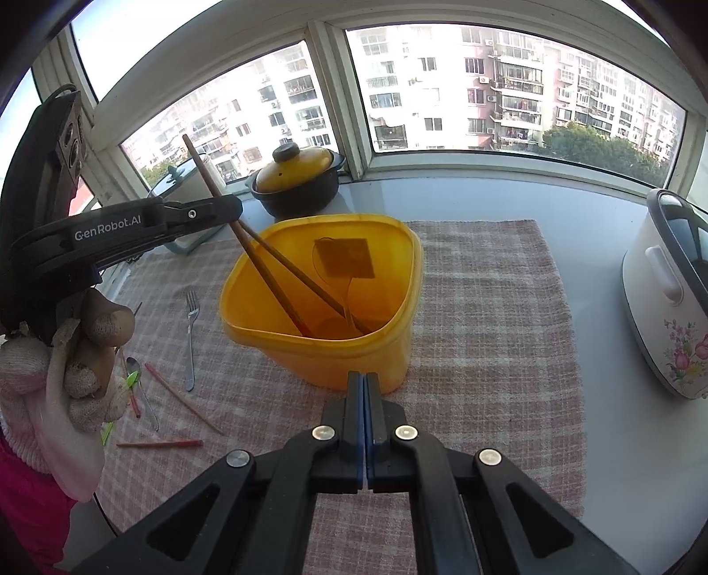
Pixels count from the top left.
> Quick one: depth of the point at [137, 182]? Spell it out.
Fifty-seven centimetres.
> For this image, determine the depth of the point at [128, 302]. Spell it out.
Forty-eight centimetres.
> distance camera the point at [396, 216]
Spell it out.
Forty-two centimetres.
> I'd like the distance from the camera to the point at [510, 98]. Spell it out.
Thirty-four centimetres.
